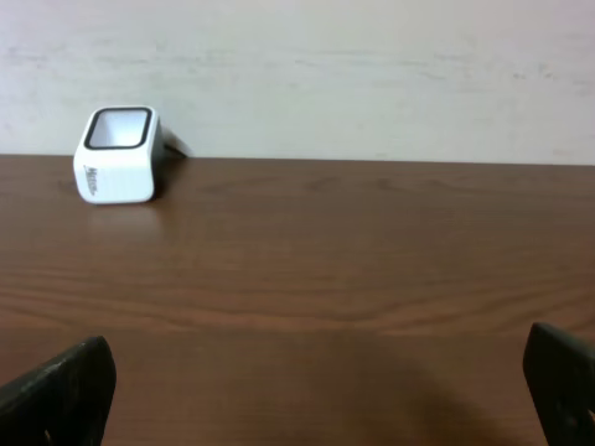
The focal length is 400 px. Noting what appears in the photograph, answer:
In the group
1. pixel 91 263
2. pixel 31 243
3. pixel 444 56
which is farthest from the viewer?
pixel 444 56

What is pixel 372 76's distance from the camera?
529mm

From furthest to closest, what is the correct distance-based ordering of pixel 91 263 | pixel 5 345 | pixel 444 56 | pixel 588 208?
pixel 444 56 > pixel 588 208 > pixel 91 263 > pixel 5 345

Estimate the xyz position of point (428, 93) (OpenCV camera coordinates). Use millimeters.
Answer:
(177, -175, 535)

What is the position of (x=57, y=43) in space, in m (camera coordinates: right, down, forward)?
(-0.318, -0.238, 0.540)

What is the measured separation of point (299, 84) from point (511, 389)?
432 millimetres

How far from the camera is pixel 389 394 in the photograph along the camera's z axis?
26.5cm

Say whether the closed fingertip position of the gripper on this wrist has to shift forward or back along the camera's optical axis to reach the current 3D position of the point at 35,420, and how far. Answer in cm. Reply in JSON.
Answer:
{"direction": "back", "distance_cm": 2.6}

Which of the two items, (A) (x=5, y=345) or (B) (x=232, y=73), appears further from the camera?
(B) (x=232, y=73)

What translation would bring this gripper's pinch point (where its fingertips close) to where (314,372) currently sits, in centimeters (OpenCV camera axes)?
(0.9, 7.0, 18.6)

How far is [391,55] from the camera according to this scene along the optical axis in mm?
515

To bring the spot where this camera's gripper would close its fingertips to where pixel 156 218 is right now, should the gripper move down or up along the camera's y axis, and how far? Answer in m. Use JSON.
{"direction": "up", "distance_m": 0.039}

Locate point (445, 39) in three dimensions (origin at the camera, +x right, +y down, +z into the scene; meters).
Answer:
(0.188, -0.233, 0.500)

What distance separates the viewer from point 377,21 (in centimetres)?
49.6

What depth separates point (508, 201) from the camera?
480 mm

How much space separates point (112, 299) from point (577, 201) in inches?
20.82

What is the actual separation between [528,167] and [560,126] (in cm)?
6.8

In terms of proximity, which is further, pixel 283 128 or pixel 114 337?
pixel 283 128

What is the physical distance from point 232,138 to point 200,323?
0.34 m

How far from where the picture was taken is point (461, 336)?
304 mm

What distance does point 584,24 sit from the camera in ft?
1.57

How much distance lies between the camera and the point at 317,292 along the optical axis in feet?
1.15

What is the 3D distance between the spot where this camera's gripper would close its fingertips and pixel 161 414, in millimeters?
204

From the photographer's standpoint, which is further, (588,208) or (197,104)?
(197,104)

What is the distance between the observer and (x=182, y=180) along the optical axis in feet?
1.77

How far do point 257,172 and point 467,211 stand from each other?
0.28 m

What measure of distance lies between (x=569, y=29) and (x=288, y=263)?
1.496ft
